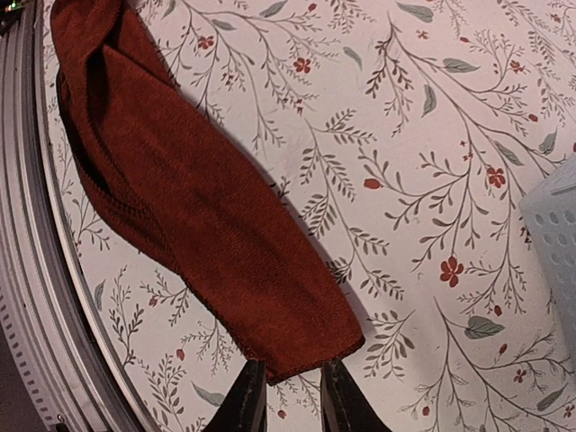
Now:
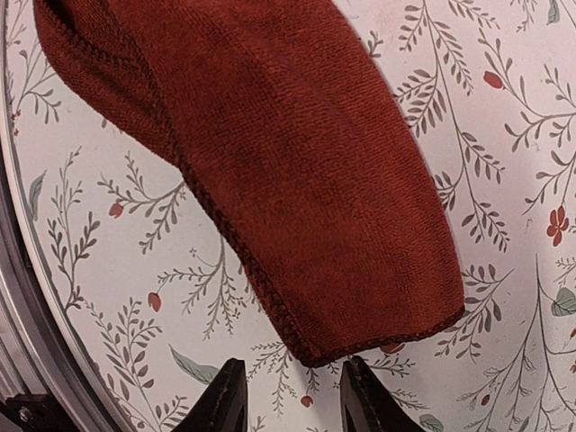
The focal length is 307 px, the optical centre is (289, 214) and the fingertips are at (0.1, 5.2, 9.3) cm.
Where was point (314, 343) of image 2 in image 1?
[268, 368]
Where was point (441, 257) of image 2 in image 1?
[337, 311]
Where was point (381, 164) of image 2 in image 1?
[288, 263]
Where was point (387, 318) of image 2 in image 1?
[309, 351]
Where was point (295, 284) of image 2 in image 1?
[253, 335]
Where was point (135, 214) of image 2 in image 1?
[164, 304]
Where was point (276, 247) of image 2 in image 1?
[237, 315]
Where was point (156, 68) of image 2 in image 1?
[163, 225]
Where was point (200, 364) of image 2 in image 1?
[211, 393]
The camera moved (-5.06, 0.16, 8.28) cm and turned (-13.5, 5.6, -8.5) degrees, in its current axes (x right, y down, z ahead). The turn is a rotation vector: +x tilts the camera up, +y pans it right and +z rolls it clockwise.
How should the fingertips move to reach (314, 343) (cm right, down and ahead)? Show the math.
Match in image 1: (268, 368)
Lens distortion: too large to triangulate
Depth ≈ 11.4 cm
Right of the camera ≈ 1.0 cm
Down from the camera ≈ 5.1 cm
From the fingertips = (right, down, depth) − fingertips = (1.0, 5.1, 11.4) − (0.1, 5.2, 9.3) = (0.9, -0.1, 2.1) cm
If I closed now, would that point be between the fingertips? no
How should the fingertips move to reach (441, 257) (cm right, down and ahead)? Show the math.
Match in image 1: (337, 311)
Lens distortion: too large to triangulate
Depth ≈ 10.2 cm
Right of the camera ≈ 5.5 cm
Down from the camera ≈ 1.6 cm
From the fingertips = (right, down, depth) − fingertips = (5.5, 1.6, 10.2) − (0.1, 5.2, 9.3) = (5.4, -3.6, 0.9) cm
If I closed now, would that point be between the fingertips? no
